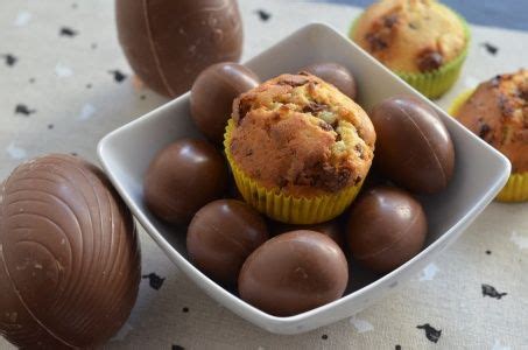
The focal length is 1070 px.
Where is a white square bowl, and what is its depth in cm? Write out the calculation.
Location: (374, 86)
Opposite edges: (105, 167), (500, 184)
Apparent size = sqrt((500 - 105)^2 + (184 - 167)^2) = 395 px
Physical size ≈ 18.0 cm
Depth = focal length * physical size / apparent size = 1070 * 18.0 / 395 = 48.8 cm
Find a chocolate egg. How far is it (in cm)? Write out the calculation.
Location: (294, 273)
Opposite edges: (238, 287), (346, 261)
Apparent size = sqrt((346 - 238)^2 + (287 - 261)^2) = 111 px
Physical size ≈ 4.5 cm
Depth = focal length * physical size / apparent size = 1070 * 4.5 / 111 = 43.4 cm
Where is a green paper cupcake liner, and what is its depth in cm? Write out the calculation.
Location: (437, 76)
Opposite edges: (350, 39), (459, 72)
Apparent size = sqrt((459 - 350)^2 + (72 - 39)^2) = 114 px
Physical size ≈ 6.3 cm
Depth = focal length * physical size / apparent size = 1070 * 6.3 / 114 = 59.1 cm
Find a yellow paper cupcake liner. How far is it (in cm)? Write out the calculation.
Location: (286, 202)
Opposite edges: (233, 175), (337, 215)
Apparent size = sqrt((337 - 233)^2 + (215 - 175)^2) = 111 px
Physical size ≈ 4.8 cm
Depth = focal length * physical size / apparent size = 1070 * 4.8 / 111 = 46.3 cm
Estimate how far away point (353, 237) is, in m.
0.460
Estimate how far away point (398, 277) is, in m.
0.439
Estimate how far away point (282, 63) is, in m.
0.536
